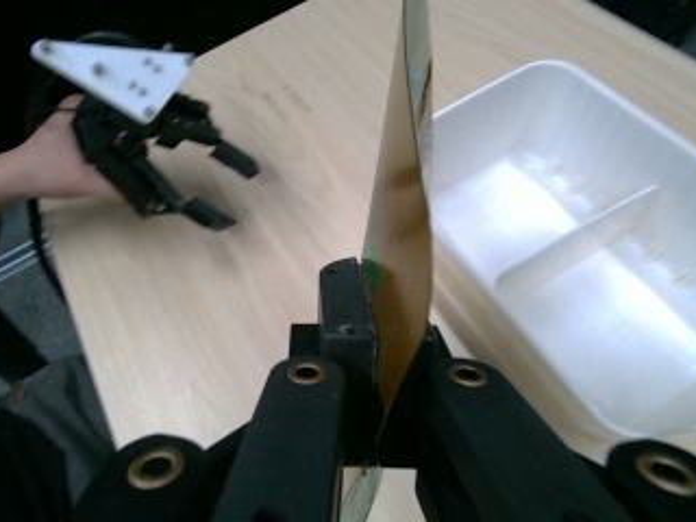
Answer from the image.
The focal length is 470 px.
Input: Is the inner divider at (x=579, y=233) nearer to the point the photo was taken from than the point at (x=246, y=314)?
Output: Yep
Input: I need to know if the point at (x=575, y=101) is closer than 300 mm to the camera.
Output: Nope
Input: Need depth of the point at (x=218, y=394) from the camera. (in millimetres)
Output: 348 mm
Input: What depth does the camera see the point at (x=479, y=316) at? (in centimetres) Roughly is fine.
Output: 36 cm
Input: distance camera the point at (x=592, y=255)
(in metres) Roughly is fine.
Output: 0.37 m
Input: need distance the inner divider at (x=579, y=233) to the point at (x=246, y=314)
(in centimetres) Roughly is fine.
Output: 25 cm
